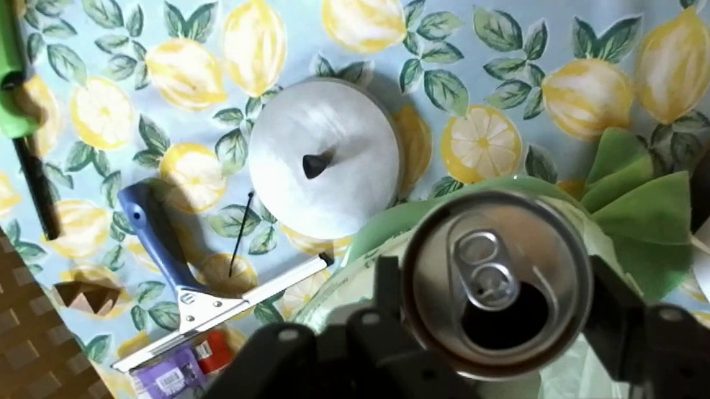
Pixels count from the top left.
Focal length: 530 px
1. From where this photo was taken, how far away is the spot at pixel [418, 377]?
9.3 cm
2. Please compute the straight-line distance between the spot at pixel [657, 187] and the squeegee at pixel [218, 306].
43.9 cm
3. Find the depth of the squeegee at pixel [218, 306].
56.7 cm
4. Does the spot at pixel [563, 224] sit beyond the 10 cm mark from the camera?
yes
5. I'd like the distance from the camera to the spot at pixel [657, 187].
42.6 cm
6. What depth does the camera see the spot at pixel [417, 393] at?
8.8 cm
